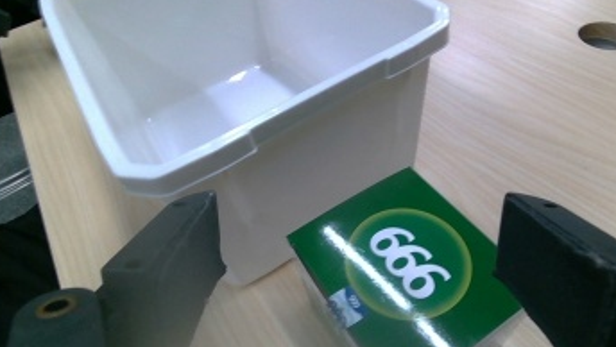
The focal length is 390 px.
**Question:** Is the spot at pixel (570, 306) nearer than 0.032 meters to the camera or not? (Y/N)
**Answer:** N

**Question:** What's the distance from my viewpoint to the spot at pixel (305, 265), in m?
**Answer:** 0.172 meters

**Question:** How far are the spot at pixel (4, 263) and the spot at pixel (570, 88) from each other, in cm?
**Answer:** 54.9 centimeters

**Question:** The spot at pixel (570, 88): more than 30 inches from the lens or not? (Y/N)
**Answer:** N

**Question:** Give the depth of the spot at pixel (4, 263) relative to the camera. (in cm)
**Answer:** 38.6 centimeters

